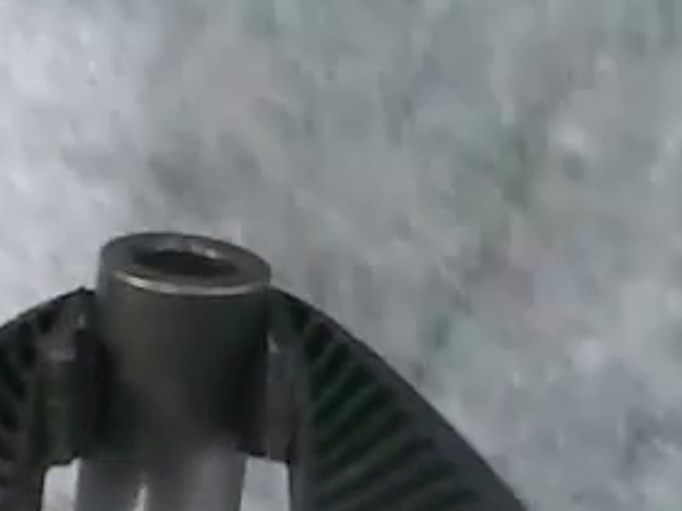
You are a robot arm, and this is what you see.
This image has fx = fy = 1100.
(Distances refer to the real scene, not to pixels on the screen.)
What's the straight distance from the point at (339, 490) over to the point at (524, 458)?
Looks like 5.4 cm.
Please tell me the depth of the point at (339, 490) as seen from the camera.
About 9.9 cm.
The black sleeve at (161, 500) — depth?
11.7 cm from the camera.
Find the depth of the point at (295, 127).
The depth is 13.2 cm.
